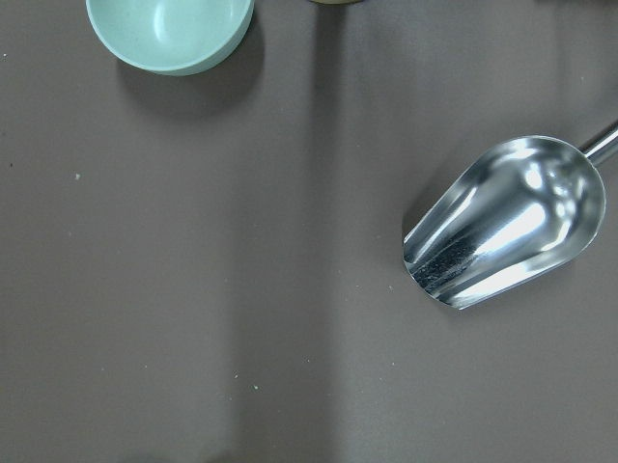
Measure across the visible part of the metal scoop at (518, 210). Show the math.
True span ≈ 9.7 cm
Endpoints: (489, 150), (547, 270)
Span in pixels = √((547 - 489)² + (270 - 150)²) = 133 px
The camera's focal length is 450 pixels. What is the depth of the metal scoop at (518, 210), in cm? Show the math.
Distance = focal length × true span / span in pixels = 450 × 9.7 / 133 = 32.8 cm
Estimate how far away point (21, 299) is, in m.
0.41
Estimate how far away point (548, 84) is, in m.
0.35
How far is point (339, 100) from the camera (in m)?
0.38
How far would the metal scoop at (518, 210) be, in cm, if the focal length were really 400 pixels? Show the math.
Distance = focal length × true span / span in pixels = 400 × 9.7 / 133 = 29.2 cm
